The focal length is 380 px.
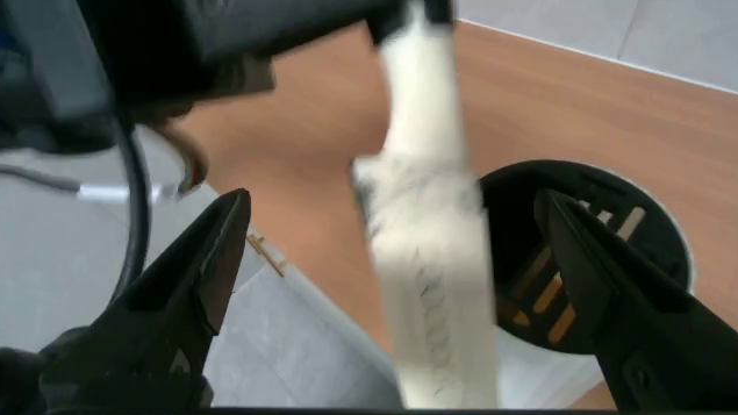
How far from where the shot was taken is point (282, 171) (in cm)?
65.7

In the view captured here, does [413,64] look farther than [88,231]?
No

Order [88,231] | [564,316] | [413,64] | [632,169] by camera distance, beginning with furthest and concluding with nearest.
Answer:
[88,231] → [632,169] → [564,316] → [413,64]

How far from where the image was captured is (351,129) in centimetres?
68.8

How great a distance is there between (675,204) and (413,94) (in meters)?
0.498

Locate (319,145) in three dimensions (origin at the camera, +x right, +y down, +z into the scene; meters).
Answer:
(-0.090, -0.111, 0.680)

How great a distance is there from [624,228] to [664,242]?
0.023 m

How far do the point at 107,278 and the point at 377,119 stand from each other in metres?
0.896

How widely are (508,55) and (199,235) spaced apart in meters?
0.766

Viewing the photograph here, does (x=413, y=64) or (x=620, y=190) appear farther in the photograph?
(x=620, y=190)

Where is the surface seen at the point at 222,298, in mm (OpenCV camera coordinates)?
(-39, 24, 102)

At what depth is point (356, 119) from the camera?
702 millimetres

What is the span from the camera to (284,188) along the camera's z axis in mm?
630

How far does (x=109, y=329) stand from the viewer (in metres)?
0.071

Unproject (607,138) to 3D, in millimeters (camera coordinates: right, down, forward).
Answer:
(352, -102, 559)

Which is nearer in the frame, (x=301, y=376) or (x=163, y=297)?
(x=163, y=297)

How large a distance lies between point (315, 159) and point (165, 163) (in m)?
0.563

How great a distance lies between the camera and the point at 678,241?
0.798 feet

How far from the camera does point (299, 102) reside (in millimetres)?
774

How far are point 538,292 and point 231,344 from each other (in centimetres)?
139.8

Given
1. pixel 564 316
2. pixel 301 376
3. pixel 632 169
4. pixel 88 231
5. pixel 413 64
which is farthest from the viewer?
pixel 301 376

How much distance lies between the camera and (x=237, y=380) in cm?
132.3

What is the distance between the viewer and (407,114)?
5.68 inches
